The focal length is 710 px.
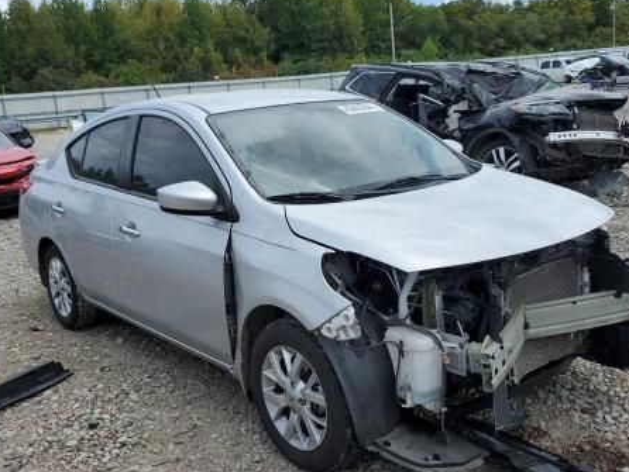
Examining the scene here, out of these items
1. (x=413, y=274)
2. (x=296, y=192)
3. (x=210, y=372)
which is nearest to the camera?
(x=413, y=274)

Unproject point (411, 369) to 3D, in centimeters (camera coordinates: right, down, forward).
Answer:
(40, 55, 296)

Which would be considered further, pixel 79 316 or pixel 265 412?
pixel 79 316

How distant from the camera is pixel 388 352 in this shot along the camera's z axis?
3.04m

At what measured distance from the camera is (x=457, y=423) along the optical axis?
11.3ft

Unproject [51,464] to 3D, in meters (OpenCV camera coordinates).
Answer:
(-1.38, 1.20, 3.65)

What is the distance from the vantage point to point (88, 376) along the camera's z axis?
4.67 meters

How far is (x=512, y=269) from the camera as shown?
330 centimetres

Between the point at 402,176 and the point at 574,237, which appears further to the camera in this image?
the point at 402,176

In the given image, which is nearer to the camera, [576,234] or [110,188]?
[576,234]

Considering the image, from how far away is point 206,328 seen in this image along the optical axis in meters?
3.81

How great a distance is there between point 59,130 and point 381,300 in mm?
38294

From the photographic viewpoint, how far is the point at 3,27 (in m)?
74.1

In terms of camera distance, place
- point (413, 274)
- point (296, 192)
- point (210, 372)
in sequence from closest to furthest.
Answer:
point (413, 274) < point (296, 192) < point (210, 372)

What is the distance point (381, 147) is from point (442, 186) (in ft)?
1.72

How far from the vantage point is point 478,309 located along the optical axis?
3.21 m

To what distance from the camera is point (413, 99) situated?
10167mm

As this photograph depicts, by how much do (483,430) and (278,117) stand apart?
2.06 m

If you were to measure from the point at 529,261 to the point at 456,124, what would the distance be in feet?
20.9

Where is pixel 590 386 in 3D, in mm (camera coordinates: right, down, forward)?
(1544, 847, 4061)

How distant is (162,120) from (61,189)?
1.32m

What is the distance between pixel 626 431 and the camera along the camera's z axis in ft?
11.8

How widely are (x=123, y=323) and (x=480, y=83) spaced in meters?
6.57
